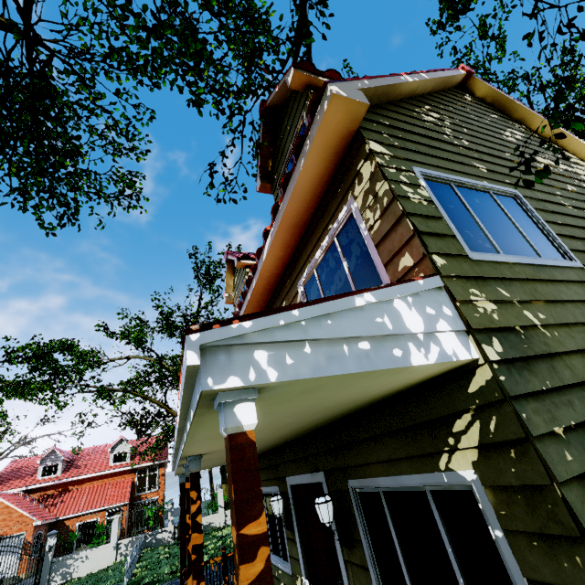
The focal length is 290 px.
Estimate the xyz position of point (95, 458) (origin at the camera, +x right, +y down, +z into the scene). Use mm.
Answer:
(-21592, 18185, 32062)

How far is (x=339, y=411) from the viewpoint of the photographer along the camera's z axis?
3.15 m

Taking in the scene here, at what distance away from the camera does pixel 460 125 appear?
5.05 metres

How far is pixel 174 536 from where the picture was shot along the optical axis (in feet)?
63.3

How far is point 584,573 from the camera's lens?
1.60 metres

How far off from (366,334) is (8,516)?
34537 mm

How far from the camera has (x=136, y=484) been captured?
30406 millimetres

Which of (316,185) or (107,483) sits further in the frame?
(107,483)

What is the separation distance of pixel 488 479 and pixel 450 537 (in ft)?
2.58

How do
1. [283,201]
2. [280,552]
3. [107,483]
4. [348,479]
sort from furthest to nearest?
[107,483], [280,552], [283,201], [348,479]

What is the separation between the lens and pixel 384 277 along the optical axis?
10.2 ft

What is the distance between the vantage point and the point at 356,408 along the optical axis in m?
3.18

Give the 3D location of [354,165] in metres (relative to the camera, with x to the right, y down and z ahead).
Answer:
(0.77, -1.57, 3.63)

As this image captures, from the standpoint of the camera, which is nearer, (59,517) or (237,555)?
(237,555)

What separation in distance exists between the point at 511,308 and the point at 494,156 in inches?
140

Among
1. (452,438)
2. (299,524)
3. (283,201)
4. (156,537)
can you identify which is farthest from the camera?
(156,537)

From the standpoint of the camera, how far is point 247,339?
1.58 m

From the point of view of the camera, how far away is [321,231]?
4.40 m

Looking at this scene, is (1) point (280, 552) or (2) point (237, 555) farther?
(1) point (280, 552)

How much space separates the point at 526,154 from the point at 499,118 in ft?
4.62

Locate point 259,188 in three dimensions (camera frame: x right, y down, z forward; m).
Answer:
(-0.74, -2.32, 6.53)

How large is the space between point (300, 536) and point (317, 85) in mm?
7766

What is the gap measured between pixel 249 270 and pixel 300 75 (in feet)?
16.8
